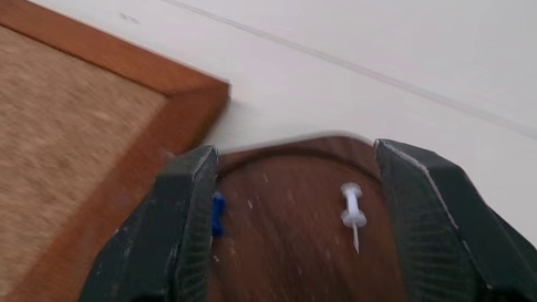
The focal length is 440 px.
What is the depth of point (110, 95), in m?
0.189
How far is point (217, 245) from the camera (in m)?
0.161
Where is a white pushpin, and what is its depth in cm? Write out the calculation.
Location: (352, 208)
Opposite edges: (347, 183), (359, 249)
Apparent size = √((359 - 347)² + (249 - 183)²) = 67 px
Real size ≈ 2.7 cm
Distance from the camera = focal length × real size / apparent size = 440 × 2.7 / 67 = 17.7 cm
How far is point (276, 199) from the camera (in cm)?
17.0
